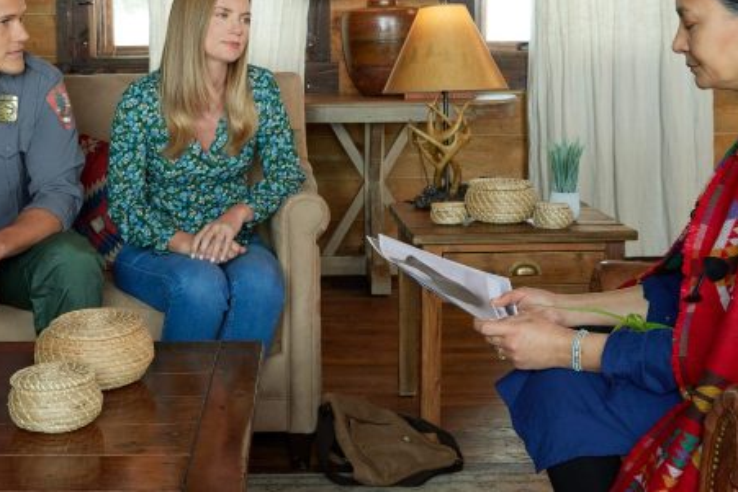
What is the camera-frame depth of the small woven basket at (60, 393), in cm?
131.8
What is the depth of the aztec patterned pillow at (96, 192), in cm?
251.2
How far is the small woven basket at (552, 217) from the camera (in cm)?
225.6
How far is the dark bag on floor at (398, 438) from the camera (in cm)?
223.0
